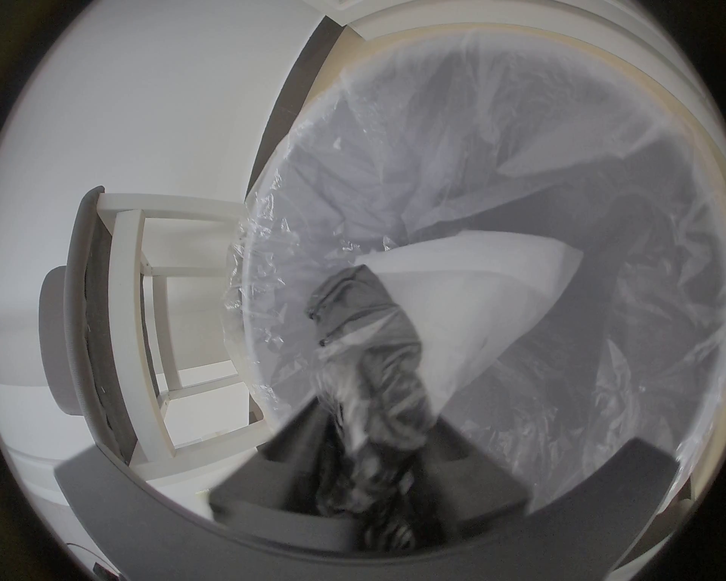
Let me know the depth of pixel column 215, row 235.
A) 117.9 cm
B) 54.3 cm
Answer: B)
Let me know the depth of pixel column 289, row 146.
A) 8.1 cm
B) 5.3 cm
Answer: A)
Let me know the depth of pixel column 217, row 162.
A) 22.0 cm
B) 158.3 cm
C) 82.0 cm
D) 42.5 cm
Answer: D)
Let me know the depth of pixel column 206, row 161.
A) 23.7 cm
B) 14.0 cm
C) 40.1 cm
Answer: C)
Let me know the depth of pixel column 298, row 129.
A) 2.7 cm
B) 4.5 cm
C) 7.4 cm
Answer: C)
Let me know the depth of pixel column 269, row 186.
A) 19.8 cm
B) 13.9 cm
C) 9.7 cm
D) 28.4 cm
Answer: C)
